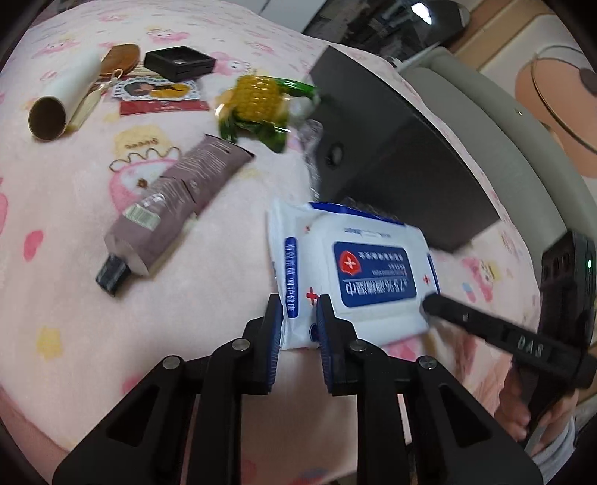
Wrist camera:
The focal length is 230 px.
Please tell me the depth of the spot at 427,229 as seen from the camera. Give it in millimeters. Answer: That's 245 millimeters.
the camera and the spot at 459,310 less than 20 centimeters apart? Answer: yes
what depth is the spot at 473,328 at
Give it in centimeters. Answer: I'd estimate 11.3 centimeters.
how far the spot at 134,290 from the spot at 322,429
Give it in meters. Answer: Close to 0.125 meters.
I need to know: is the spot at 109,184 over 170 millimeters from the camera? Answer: no
